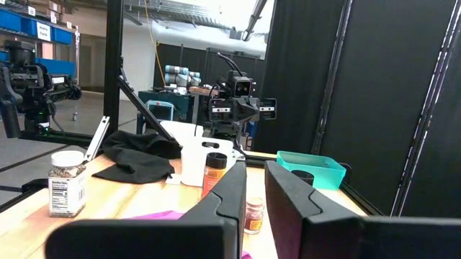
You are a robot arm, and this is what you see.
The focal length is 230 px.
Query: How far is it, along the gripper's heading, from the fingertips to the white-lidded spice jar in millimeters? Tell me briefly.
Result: Roughly 231mm.
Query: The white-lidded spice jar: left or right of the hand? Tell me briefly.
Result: Left, no doubt.
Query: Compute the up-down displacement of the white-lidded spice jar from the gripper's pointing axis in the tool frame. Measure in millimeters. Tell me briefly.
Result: 148mm down in the tool frame.
